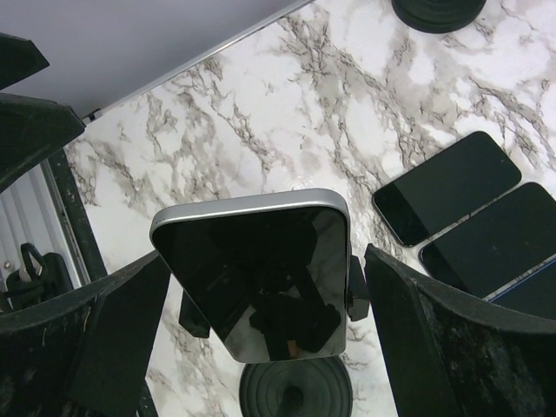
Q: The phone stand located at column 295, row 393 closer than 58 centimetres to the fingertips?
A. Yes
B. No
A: A.
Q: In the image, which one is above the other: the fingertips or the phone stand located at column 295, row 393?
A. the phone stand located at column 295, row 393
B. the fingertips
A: B.
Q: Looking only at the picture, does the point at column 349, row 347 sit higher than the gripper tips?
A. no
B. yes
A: A.
